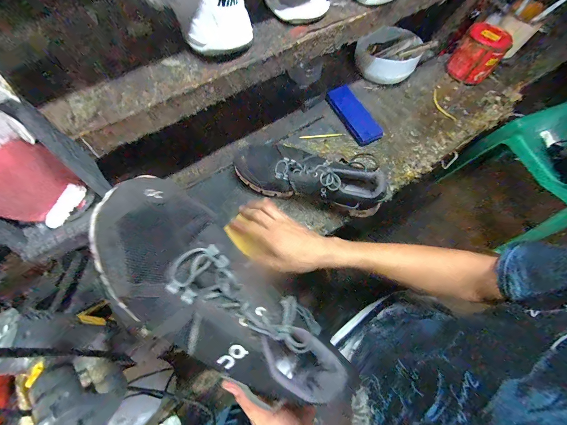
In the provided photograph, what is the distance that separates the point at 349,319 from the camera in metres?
0.493

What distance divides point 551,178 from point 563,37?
1.343 ft

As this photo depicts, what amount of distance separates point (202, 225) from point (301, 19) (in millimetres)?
344

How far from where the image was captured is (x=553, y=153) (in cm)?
81.7

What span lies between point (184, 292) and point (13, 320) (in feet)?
0.896

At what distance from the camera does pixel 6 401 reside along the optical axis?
362mm

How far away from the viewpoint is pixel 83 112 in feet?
0.994

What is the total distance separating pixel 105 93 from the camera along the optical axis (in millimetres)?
316

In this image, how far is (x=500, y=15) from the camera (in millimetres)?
700

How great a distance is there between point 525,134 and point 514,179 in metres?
0.153

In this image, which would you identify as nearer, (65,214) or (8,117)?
(8,117)

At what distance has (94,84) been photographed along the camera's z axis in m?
0.321

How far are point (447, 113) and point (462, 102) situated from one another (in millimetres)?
67

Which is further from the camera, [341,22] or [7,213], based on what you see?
[341,22]

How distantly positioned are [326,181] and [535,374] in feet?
1.026

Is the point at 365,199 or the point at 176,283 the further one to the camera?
the point at 365,199

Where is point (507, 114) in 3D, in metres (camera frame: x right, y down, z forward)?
(0.534, -0.234, 0.599)

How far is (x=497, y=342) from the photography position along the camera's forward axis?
234 millimetres

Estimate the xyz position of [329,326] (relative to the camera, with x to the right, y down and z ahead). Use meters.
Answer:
(0.089, 0.220, 0.487)

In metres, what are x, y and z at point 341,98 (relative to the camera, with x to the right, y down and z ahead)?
(0.132, -0.260, 0.573)

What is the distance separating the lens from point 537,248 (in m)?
0.304

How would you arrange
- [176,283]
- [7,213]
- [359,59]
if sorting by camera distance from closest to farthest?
[176,283] < [7,213] < [359,59]

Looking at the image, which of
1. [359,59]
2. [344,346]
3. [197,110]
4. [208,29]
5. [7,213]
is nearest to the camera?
[7,213]
